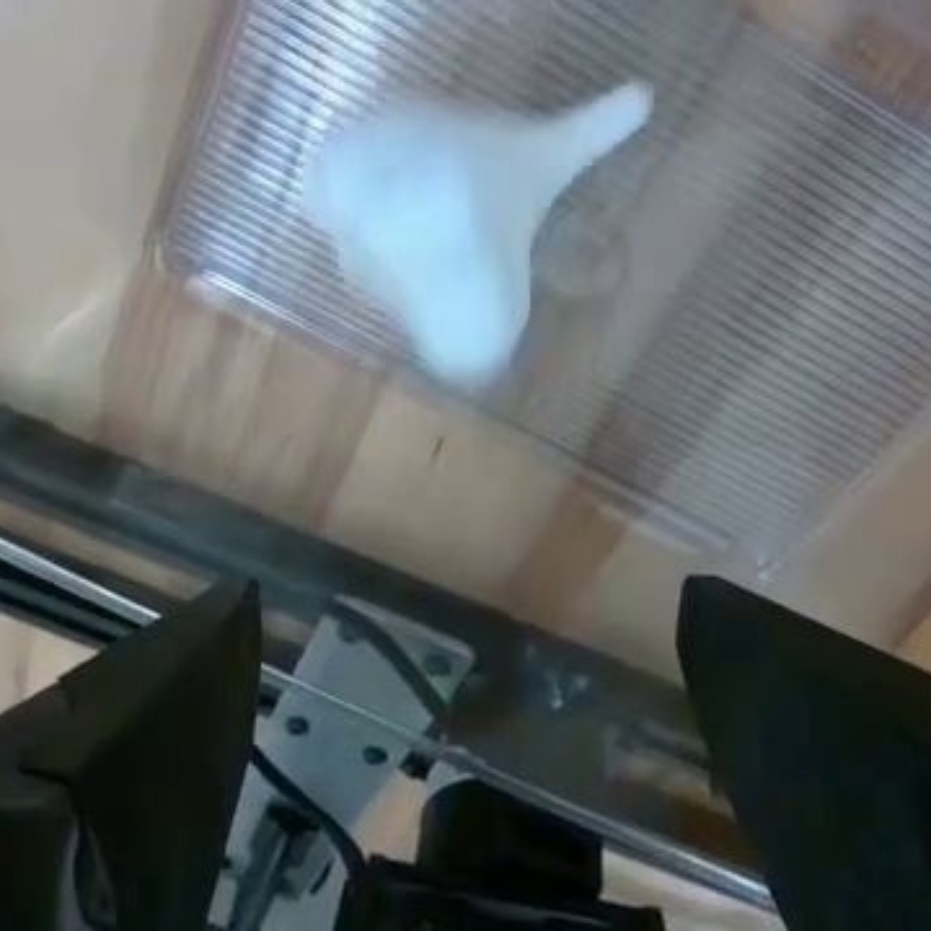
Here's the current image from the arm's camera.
Hey, is the hand aimed at the white garlic seen at column 451, row 203 to within about 1 inch? (Y/N) N
How far in front of the end effector tip, along its axis, is the white garlic seen at column 451, row 203 in inches? 4.9
